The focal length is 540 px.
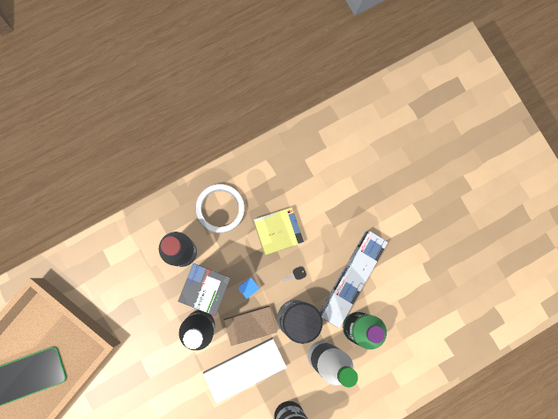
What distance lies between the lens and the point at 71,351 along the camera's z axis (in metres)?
1.032

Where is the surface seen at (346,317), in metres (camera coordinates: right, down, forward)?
(0.136, 0.218, 1.090)

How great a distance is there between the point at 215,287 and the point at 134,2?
4.885 ft

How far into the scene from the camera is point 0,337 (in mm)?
1022

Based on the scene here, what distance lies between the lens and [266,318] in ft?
3.448

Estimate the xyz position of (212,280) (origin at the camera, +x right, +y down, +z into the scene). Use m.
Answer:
(-0.112, 0.119, 0.898)

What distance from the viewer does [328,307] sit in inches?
41.59

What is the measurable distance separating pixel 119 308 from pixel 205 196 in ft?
0.916

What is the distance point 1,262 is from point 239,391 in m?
1.214

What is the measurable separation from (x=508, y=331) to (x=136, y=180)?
4.307 feet

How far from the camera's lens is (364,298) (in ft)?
3.619

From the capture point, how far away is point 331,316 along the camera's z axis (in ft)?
3.461

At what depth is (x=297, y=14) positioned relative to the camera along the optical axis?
205.3 centimetres

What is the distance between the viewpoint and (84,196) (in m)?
1.893

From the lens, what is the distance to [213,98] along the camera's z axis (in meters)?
1.982

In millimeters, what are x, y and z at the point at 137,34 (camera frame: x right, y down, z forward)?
(-526, -651, 1983)

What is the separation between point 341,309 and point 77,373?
52.8 centimetres
